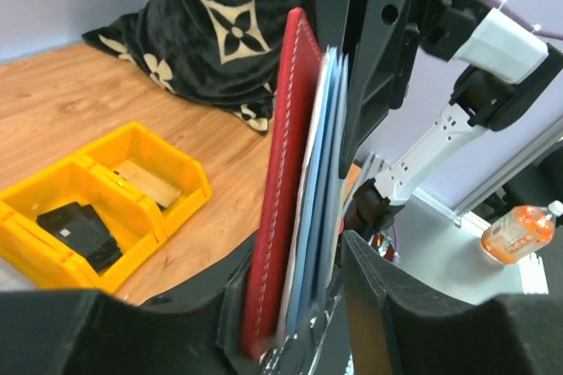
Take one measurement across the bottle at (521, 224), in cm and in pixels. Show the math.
Actual size ~ 10.9 cm
Edges: (512, 210), (537, 249)
Size in the image = sqrt((537 - 512)**2 + (249 - 210)**2) = 46 px
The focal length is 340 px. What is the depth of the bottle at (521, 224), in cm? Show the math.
Depth = focal length * actual size / size in the image = 340 * 10.9 / 46 = 80.6 cm
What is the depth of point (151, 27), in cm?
73.0
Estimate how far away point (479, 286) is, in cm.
79.3
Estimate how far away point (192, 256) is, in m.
0.549
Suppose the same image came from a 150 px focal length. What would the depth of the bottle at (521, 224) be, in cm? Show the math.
Depth = focal length * actual size / size in the image = 150 * 10.9 / 46 = 35.5 cm
